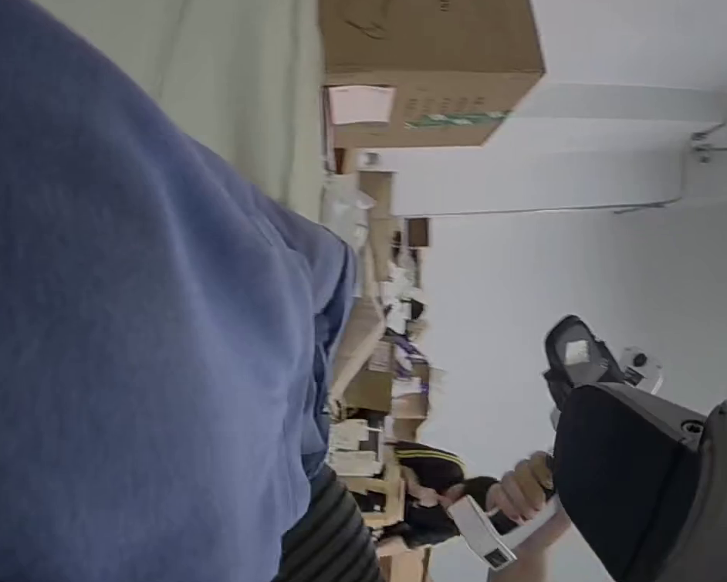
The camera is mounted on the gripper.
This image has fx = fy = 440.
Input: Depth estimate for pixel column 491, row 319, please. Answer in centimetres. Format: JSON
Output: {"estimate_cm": 331.5}
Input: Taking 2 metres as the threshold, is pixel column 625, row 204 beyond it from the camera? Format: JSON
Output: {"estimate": true}
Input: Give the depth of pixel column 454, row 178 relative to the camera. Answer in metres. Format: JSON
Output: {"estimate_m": 3.096}
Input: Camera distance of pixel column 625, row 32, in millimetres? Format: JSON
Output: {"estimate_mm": 1555}
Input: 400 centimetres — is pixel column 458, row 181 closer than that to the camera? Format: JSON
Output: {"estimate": true}
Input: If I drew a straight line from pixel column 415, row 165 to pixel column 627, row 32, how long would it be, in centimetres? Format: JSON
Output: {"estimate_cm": 176.5}
